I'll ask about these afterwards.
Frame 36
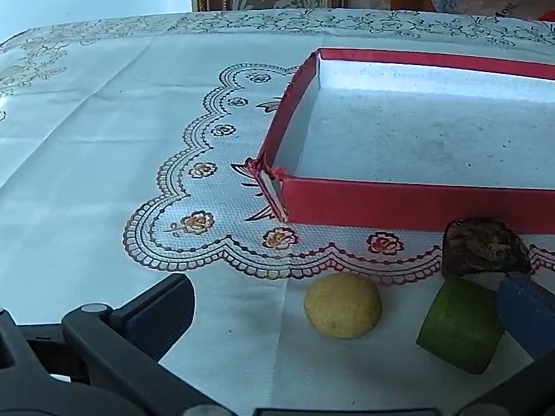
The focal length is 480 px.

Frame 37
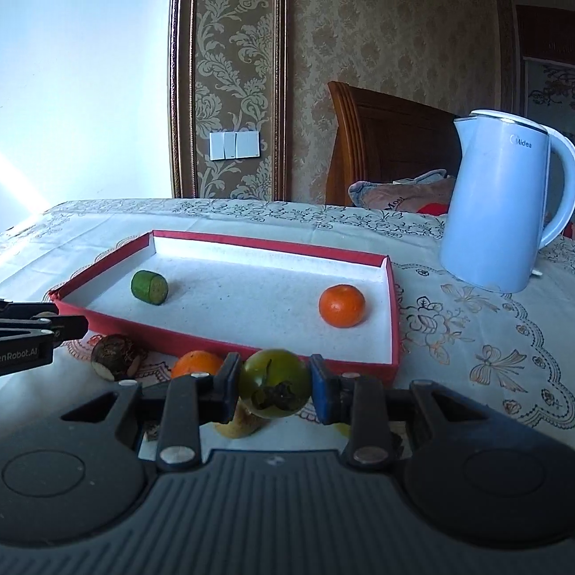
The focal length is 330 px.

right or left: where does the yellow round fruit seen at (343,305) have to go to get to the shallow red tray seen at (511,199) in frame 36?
Right
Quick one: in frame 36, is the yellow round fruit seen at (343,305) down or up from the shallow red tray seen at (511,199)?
Down
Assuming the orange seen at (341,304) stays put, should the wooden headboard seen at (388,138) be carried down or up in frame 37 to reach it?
Down
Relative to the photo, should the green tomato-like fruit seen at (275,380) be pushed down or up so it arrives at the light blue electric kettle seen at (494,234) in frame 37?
Up
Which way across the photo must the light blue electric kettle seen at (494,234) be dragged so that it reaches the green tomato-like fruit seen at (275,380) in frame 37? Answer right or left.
Left
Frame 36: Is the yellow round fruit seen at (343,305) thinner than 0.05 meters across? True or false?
True
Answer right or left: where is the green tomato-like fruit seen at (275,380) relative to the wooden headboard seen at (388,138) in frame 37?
Left
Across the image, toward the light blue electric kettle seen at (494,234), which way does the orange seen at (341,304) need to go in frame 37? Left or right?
Right
